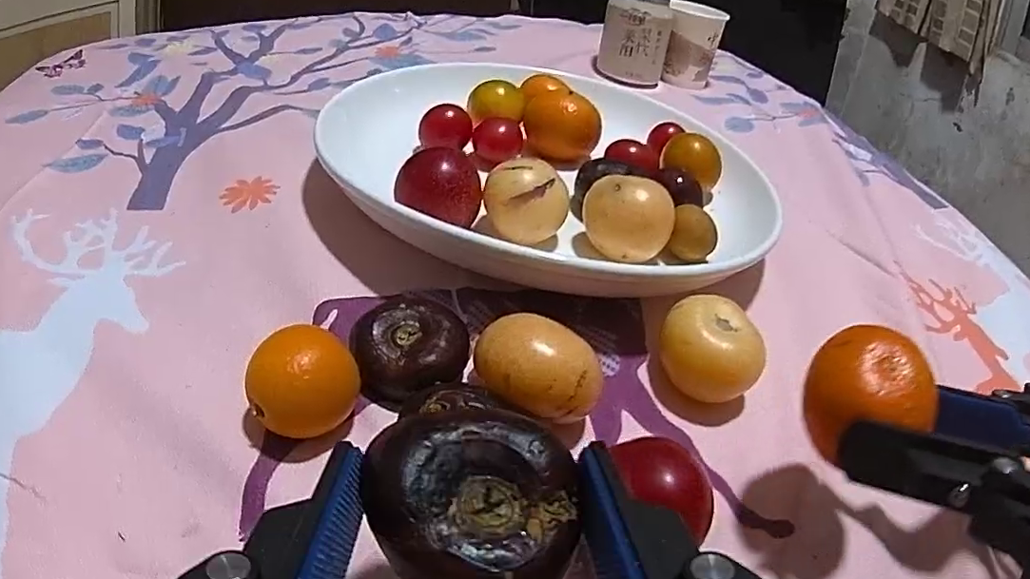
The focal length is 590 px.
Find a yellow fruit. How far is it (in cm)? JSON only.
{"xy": [299, 376], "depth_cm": 16.9}
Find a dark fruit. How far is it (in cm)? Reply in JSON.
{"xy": [468, 495], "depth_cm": 10.6}
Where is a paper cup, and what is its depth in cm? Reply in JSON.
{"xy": [695, 24], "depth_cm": 49.1}
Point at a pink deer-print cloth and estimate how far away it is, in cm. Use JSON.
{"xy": [114, 230], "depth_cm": 26.0}
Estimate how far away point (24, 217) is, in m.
0.25
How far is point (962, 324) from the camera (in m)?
0.27
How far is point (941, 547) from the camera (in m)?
0.15
